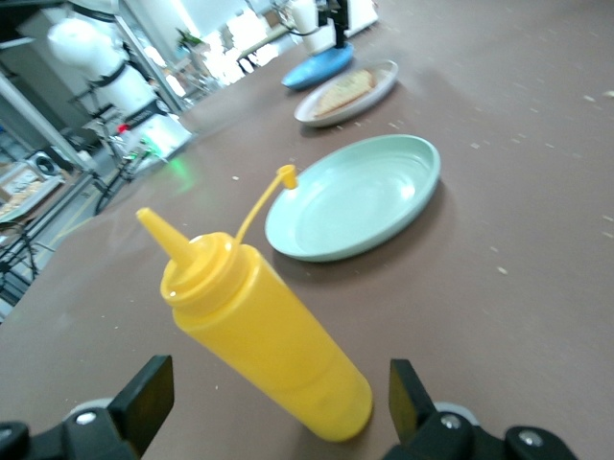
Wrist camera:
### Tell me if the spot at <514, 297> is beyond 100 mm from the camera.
yep

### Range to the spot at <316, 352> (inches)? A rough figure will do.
7 in

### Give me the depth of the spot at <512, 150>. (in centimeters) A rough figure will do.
35 cm

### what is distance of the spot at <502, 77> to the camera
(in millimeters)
477 mm

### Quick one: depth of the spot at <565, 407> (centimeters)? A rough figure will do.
18 cm

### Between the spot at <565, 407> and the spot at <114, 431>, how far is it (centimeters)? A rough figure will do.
20 cm

